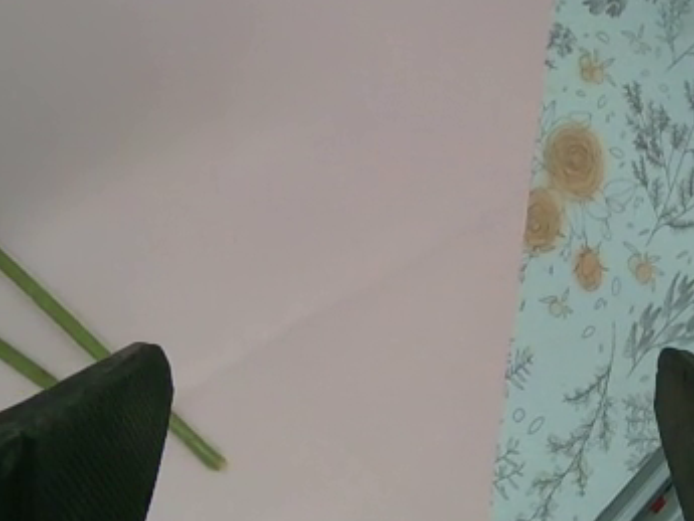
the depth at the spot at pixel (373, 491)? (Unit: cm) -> ~32.4 cm
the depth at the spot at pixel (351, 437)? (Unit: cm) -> ~32.3 cm
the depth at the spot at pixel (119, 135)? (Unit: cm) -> ~29.6 cm
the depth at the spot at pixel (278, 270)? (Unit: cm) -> ~31.7 cm
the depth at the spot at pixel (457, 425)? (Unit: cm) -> ~34.5 cm
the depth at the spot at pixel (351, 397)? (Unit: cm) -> ~32.5 cm
